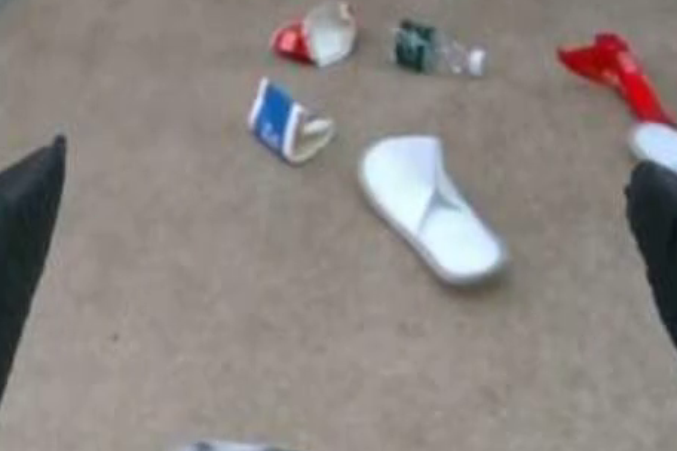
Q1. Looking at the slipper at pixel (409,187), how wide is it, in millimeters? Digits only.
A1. 88

